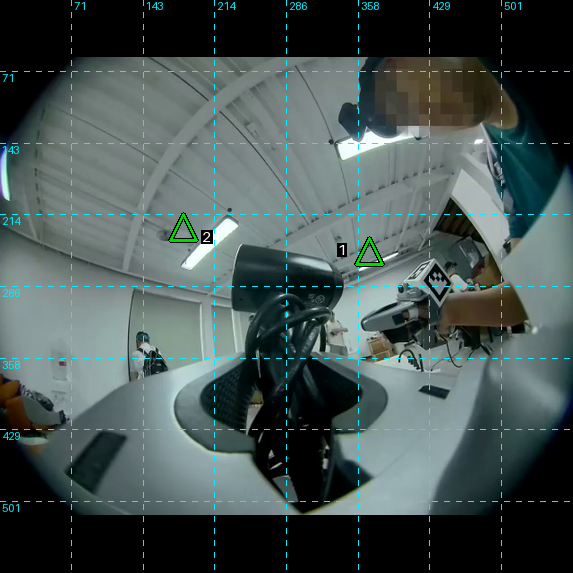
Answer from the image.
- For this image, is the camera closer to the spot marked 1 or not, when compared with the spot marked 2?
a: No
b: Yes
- a
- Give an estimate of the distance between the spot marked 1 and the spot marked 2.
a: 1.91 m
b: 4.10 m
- b
